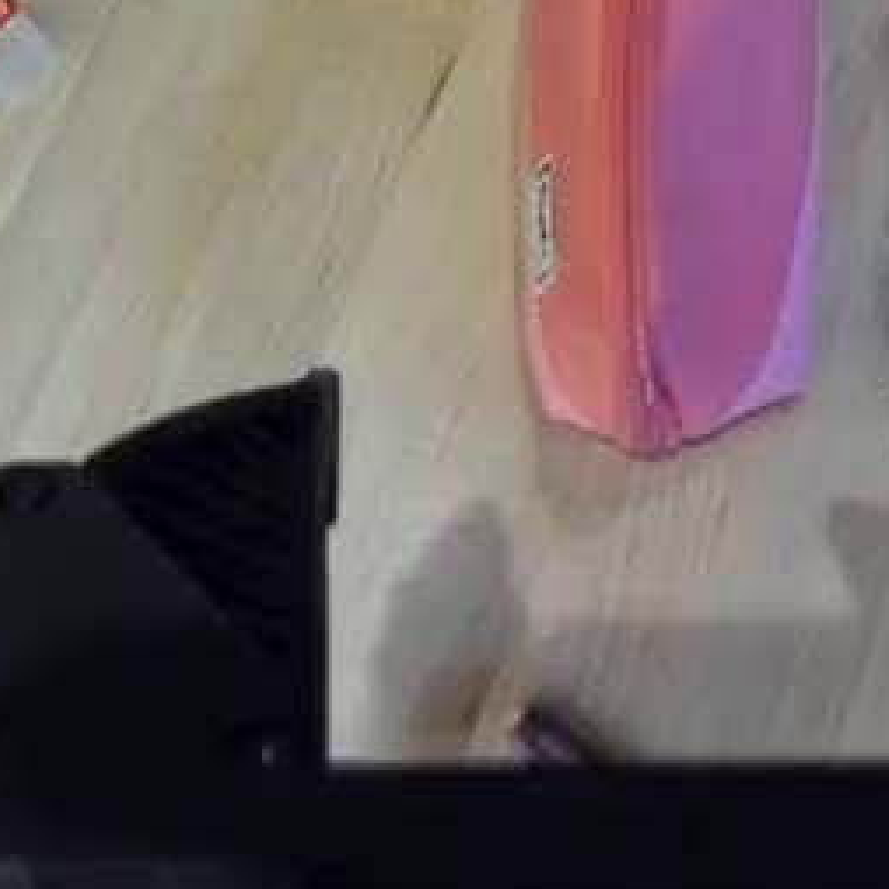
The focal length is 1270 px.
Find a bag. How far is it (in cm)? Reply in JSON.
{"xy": [670, 96], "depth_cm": 31.8}
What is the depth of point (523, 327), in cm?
40.1
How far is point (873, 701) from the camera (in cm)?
34.3
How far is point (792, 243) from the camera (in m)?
0.352
